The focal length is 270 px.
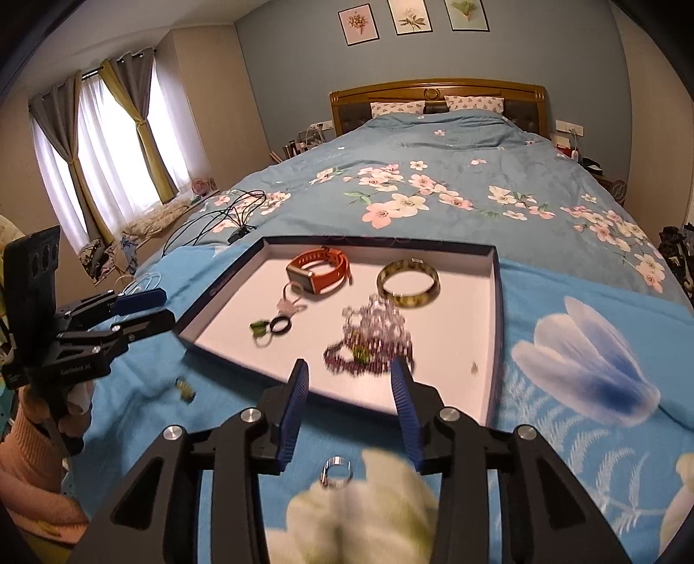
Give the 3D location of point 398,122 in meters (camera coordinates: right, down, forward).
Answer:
(0.349, -1.248, 1.537)

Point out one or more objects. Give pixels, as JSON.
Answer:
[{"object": "silver ring", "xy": [332, 471]}, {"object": "orange watch", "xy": [321, 270]}]

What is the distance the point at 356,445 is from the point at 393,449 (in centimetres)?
2.4

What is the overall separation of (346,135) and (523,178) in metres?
1.291

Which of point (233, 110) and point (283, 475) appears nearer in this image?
point (283, 475)

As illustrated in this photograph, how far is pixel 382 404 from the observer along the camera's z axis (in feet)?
0.581

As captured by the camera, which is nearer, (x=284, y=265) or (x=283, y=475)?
(x=283, y=475)

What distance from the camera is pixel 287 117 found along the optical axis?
223.6cm

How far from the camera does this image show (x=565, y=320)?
184 mm

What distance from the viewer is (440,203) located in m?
0.548

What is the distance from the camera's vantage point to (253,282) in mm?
328

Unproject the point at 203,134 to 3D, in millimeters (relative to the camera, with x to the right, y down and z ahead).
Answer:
(-1347, -1540, 1845)

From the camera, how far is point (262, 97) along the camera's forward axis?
213.1 cm

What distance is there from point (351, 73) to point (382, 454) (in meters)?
2.580

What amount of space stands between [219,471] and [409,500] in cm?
12.4

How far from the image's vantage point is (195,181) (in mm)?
2175

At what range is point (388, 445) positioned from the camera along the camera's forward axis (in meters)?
0.153
